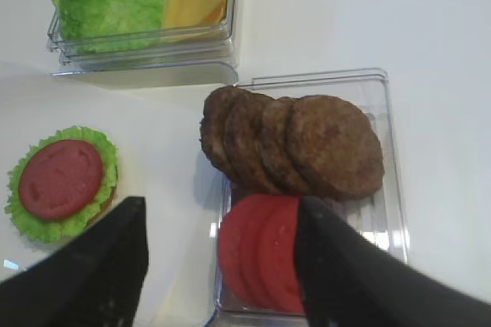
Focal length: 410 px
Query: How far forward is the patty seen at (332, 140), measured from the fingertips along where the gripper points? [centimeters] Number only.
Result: 20.7
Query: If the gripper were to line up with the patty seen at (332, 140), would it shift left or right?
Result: right
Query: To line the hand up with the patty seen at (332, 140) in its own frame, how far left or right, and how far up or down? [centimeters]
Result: right by 9.1, down by 5.3
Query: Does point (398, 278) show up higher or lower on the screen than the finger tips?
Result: lower
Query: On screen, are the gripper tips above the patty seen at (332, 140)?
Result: no
